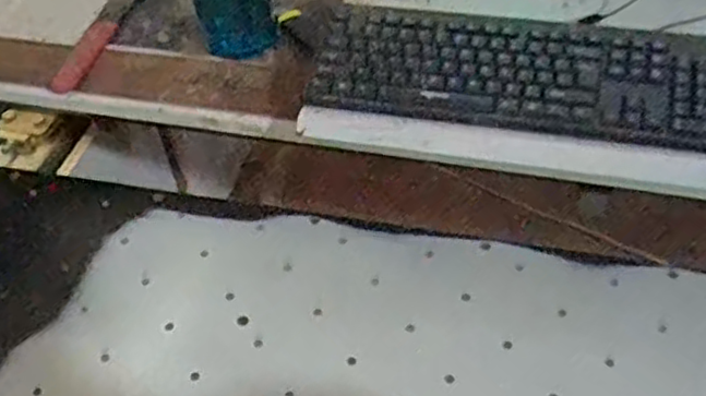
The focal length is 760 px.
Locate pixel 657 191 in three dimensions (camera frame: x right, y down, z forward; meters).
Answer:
(0.298, -0.006, 0.734)

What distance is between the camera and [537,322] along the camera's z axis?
75.6cm

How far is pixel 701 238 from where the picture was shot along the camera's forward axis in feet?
2.611

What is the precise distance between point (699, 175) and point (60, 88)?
27.18 inches

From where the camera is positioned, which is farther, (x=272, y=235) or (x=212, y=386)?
(x=272, y=235)

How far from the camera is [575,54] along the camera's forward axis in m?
0.736

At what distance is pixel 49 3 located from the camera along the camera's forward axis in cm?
97.5

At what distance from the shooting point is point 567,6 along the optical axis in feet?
2.703

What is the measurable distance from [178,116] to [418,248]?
304 millimetres

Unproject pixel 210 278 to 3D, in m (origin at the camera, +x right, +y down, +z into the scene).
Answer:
(-0.156, 0.088, 0.826)

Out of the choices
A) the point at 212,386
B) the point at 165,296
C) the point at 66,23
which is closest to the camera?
the point at 212,386

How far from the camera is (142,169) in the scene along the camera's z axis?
55.87 inches

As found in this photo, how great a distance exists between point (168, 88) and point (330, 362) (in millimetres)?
355

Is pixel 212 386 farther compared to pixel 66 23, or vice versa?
pixel 66 23

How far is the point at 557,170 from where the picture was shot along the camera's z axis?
0.748 meters

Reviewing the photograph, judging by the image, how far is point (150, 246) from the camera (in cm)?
86.3

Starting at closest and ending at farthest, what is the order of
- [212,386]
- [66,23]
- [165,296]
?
[212,386] < [165,296] < [66,23]

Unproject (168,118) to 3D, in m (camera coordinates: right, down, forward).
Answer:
(-0.204, -0.088, 0.849)

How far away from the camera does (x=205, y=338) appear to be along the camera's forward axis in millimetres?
776

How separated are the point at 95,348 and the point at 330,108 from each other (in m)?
0.342

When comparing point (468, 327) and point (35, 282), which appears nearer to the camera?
point (468, 327)

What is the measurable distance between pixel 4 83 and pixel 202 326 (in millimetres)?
389

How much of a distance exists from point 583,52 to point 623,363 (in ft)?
0.998
